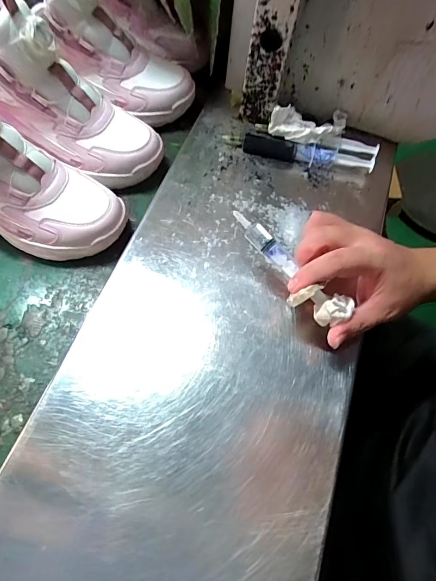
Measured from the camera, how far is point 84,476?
0.903 ft

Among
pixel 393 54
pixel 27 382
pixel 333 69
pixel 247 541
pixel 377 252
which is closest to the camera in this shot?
pixel 247 541

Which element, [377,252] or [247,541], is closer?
[247,541]

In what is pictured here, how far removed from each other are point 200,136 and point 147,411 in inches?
12.32

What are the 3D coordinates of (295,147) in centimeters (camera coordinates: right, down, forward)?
(8.7, -15.9, 42.1)

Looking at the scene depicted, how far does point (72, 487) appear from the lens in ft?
0.89

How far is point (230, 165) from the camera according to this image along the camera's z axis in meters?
0.42

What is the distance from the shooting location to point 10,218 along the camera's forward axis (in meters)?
0.36

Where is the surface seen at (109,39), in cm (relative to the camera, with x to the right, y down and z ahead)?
(-12.0, -27.7, 41.6)

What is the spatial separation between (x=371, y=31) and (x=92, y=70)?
29.9cm

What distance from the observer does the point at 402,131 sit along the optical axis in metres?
0.44

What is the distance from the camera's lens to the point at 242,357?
325 millimetres

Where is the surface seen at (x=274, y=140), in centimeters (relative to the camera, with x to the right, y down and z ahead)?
(6.5, -17.1, 43.0)

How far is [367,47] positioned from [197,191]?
0.22 m

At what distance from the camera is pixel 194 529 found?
0.877ft

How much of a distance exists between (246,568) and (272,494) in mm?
49

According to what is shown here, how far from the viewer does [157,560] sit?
0.26m

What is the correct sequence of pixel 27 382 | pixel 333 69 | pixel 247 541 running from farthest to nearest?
pixel 333 69
pixel 27 382
pixel 247 541

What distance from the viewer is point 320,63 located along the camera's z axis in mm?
407

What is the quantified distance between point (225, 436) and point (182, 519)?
64mm

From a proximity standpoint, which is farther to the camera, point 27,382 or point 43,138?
point 43,138

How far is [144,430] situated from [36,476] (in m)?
0.08

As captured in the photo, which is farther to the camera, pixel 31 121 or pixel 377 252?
pixel 31 121
